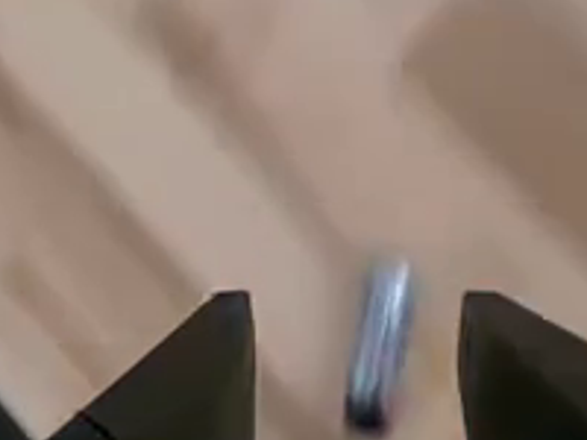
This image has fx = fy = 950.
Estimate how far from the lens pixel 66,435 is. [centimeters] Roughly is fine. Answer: 7
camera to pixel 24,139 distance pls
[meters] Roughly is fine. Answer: 0.28
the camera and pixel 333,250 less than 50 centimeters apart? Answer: yes
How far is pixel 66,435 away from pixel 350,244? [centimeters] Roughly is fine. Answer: 18
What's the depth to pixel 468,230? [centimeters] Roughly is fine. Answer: 24
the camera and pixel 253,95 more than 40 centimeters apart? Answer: no
